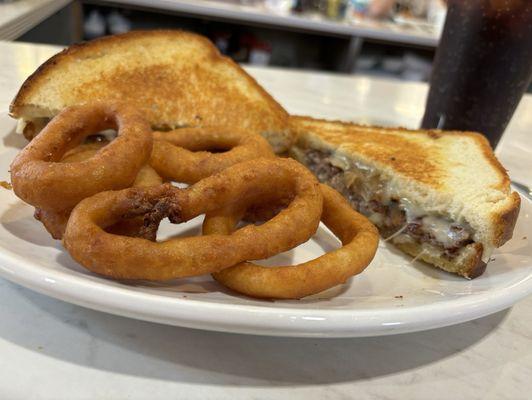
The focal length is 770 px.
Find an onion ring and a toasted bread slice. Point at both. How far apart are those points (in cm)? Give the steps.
Onion ring: at (185, 209), depth: about 26.6 cm
Toasted bread slice: at (152, 85), depth: about 38.4 cm
Offset in the image plane: about 6.7 cm
Depth offset = 38.4 - 26.6 = 11.8 cm
Distance = sqrt(offset in the image plane^2 + depth offset^2) = sqrt(6.7^2 + 11.8^2) = 13.6 cm
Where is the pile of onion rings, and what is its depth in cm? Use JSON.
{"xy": [221, 190], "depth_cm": 27.6}
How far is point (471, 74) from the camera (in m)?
0.438
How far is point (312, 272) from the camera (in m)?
0.261
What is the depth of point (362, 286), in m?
0.290
